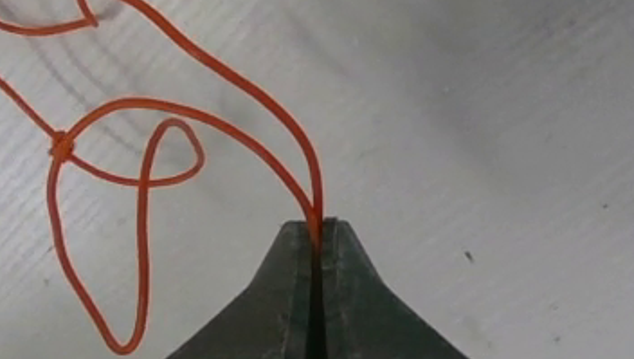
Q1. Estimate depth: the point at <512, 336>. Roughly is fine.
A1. Depth: 222 millimeters.

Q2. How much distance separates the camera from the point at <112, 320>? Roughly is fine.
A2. 242 millimeters, roughly.

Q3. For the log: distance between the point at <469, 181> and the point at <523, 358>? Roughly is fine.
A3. The distance is about 59 millimeters.

